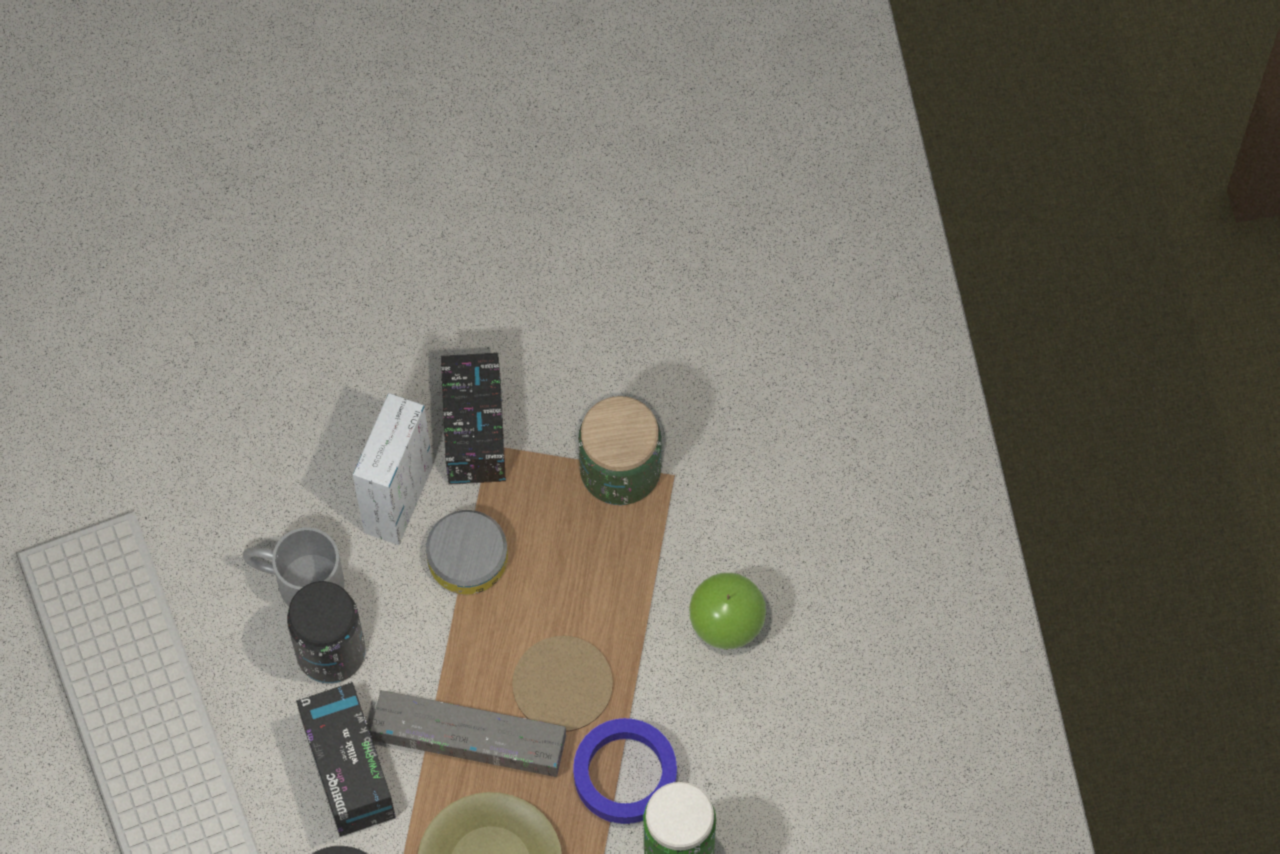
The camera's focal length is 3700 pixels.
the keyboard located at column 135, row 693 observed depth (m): 3.8
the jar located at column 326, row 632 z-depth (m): 3.7
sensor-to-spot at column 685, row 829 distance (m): 3.7
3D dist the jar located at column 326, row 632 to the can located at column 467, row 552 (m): 0.2
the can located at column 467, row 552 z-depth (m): 3.9
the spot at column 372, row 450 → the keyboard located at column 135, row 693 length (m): 0.4
